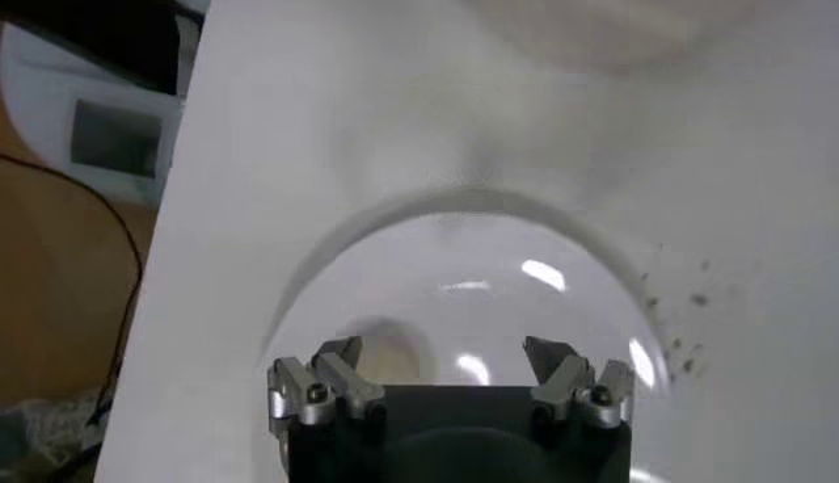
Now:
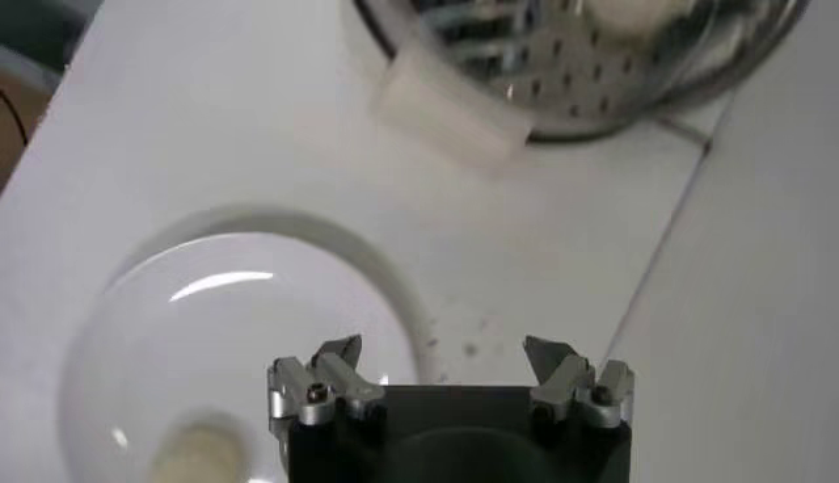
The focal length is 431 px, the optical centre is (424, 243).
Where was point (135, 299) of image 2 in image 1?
[308, 333]
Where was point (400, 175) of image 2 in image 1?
[555, 114]
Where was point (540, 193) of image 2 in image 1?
[724, 88]
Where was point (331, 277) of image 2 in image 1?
[519, 249]
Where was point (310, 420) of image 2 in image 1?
on the gripper
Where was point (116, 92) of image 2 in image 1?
[233, 114]
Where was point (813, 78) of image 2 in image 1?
out of view
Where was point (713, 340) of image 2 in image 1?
out of view
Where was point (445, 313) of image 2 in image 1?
[656, 261]
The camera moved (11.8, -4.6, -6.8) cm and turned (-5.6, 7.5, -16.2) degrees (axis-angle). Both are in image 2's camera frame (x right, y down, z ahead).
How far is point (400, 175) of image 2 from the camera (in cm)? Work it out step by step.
In image 1: (555, 114)
Lens distortion: small
Without the rotation = (555, 114) rotated by (5.6, -7.5, 16.2) degrees = (535, 107)
Disparity in x = 535 - 400 = 135 px
Pixels from centre = 535 - 424 = 111 px
Depth = (focal length · move right - pixels from centre · move ahead) / disparity = (431 · 11.8 - 111 · (-6.8)) / 135 = (5085.8 - (-754.8)) / 135 = 5840.6 / 135 = 43.3 cm
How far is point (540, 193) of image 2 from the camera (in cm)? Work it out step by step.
In image 1: (724, 88)
Lens distortion: small
Without the rotation = (724, 88) rotated by (5.6, -7.5, 16.2) degrees = (689, 133)
Disparity in x = 689 - 540 = 149 px
Pixels from centre = 689 - 424 = 265 px
Depth = (focal length · move right - pixels from centre · move ahead) / disparity = (431 · 11.8 - 265 · (-6.8)) / 149 = (5085.8 - (-1802)) / 149 = 6887.8 / 149 = 46.2 cm
